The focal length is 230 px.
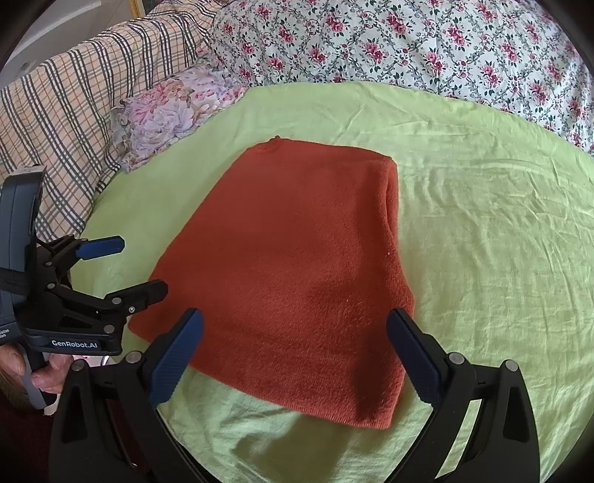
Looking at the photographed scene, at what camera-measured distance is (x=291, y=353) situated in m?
0.142

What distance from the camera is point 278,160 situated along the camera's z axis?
0.991ft

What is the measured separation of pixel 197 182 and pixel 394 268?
0.349 meters

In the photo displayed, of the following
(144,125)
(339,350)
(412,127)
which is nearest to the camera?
(339,350)

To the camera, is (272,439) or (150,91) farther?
(150,91)

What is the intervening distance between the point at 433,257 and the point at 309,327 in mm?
136

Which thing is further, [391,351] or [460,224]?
[460,224]

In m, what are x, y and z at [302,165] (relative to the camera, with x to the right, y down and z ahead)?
(0.010, -0.103, 0.282)

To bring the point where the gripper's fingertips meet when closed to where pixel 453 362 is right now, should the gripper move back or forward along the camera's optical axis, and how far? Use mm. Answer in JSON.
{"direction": "back", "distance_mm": 68}

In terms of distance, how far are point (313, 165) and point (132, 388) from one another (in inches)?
11.12

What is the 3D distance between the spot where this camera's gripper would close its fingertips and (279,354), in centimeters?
4.1

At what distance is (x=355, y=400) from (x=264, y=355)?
6.8cm

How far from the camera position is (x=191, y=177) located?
1.283 feet

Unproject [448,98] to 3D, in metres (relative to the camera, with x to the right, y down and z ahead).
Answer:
(0.340, -0.322, 0.338)

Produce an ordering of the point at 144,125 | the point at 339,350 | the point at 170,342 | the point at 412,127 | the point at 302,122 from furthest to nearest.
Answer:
the point at 144,125 → the point at 302,122 → the point at 412,127 → the point at 339,350 → the point at 170,342

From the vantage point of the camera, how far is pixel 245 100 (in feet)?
1.843

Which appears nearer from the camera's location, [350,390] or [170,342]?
[170,342]

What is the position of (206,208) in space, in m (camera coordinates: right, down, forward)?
(-0.100, -0.041, 0.245)

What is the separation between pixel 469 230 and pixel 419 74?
0.423 m

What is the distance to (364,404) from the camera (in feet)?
0.357

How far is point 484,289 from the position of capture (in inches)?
5.63

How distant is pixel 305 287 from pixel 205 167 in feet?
1.135

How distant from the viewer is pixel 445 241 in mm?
197

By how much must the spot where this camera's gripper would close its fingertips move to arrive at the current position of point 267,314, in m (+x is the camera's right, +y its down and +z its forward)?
(-0.021, 0.014, 0.032)

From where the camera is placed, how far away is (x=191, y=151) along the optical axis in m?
0.476

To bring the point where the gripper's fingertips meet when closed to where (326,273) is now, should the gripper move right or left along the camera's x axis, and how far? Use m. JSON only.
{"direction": "right", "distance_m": 0.024}

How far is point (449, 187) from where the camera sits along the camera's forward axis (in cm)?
25.2
